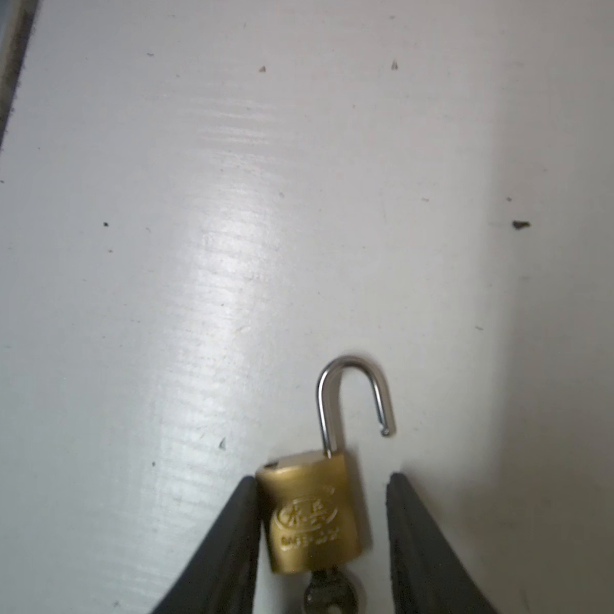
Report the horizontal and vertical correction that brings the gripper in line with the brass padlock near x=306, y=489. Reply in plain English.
The move is 4 mm left and 5 mm up.
